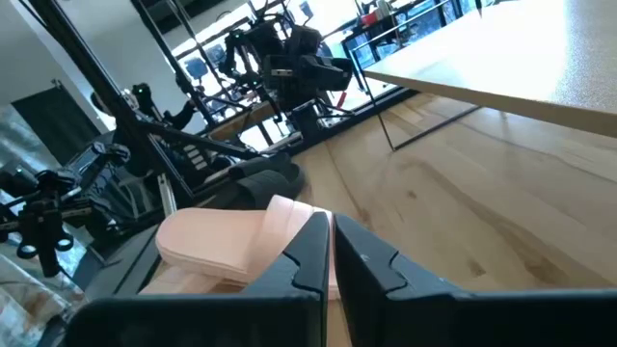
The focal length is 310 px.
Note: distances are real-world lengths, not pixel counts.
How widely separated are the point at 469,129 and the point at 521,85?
317 mm

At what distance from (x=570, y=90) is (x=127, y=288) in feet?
2.17

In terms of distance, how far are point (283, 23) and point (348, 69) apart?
0.486 ft

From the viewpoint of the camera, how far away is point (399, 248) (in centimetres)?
33.3

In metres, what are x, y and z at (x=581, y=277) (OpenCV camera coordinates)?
(0.197, 0.074, 0.224)

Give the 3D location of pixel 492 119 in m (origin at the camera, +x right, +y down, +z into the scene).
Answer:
(0.283, -0.086, 0.481)

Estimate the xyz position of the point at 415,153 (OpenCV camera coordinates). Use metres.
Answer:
(0.170, -0.033, 0.497)

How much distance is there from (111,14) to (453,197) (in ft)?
12.44

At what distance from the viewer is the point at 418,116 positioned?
2.042 ft

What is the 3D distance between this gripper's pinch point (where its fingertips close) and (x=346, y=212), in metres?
0.34

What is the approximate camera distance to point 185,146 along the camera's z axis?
80.0cm

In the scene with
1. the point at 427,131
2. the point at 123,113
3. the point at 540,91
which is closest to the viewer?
the point at 540,91

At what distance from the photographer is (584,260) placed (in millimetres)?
232

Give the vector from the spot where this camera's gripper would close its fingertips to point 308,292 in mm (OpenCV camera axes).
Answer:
(-11, 3, -51)

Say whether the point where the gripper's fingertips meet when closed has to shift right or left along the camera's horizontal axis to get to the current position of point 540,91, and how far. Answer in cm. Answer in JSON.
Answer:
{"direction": "right", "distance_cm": 12.0}

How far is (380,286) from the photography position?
6.0 centimetres

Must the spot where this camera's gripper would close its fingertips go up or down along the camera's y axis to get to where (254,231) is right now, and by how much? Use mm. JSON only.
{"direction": "down", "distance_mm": 47}

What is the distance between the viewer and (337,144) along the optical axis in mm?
703

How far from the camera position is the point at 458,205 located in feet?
1.14

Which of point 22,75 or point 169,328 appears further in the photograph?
point 22,75

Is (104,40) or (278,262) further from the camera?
(104,40)

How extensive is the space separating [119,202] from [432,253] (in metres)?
0.84

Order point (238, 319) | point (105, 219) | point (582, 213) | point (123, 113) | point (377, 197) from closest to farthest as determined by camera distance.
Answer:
point (238, 319), point (582, 213), point (377, 197), point (123, 113), point (105, 219)

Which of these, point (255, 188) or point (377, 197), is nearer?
point (377, 197)

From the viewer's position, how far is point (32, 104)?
3.13m

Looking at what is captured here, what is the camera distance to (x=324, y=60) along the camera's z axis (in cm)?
57.7

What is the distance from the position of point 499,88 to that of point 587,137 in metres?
0.23
